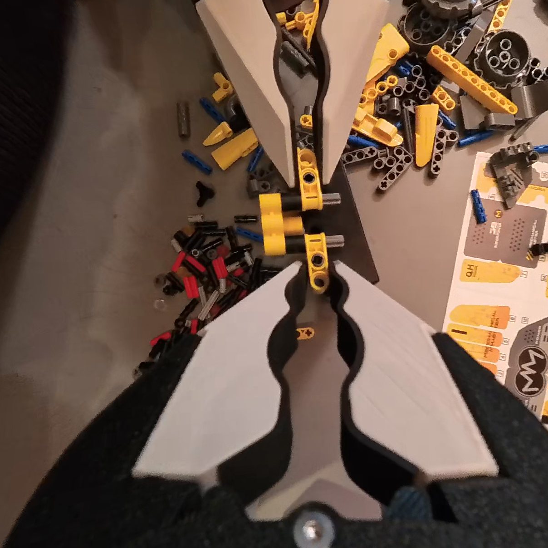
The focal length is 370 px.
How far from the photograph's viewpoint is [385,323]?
0.096 meters

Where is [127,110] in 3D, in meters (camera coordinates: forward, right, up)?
(0.300, -0.103, 0.118)

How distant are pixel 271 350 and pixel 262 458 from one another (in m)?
0.030

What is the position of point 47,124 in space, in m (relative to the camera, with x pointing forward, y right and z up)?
(0.302, -0.159, 0.105)

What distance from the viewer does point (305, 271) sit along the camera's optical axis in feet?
0.455

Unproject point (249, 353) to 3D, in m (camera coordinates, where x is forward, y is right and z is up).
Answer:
(0.090, -0.005, -0.020)

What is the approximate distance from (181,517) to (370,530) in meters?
0.030

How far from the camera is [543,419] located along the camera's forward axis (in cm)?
21.9

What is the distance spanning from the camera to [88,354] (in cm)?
28.4

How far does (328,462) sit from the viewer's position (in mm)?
243

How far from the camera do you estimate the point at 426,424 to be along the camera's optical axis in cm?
6.7

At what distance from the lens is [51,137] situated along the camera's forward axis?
0.308 m

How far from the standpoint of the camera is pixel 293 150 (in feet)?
0.458

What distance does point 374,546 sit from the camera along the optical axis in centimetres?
4.6
